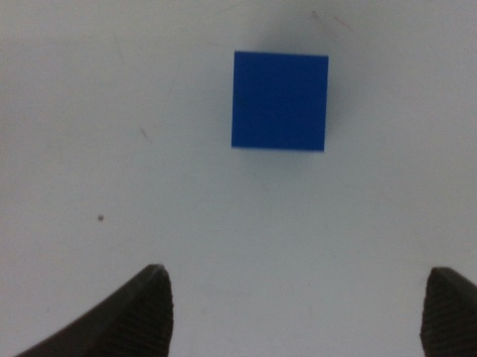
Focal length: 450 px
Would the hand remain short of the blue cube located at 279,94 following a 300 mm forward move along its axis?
No
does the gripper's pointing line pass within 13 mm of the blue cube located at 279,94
No
